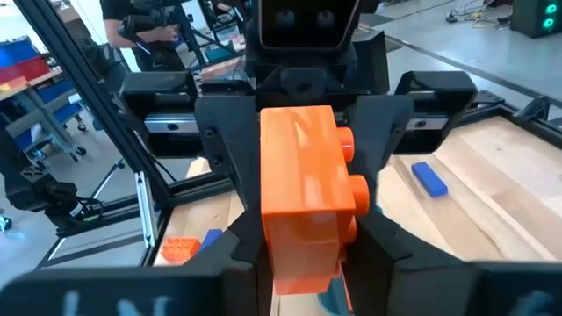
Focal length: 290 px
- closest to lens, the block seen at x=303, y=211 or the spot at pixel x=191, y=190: block seen at x=303, y=211
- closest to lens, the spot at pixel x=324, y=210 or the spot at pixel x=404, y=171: spot at pixel x=324, y=210
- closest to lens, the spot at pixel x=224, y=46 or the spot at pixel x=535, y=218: spot at pixel x=535, y=218
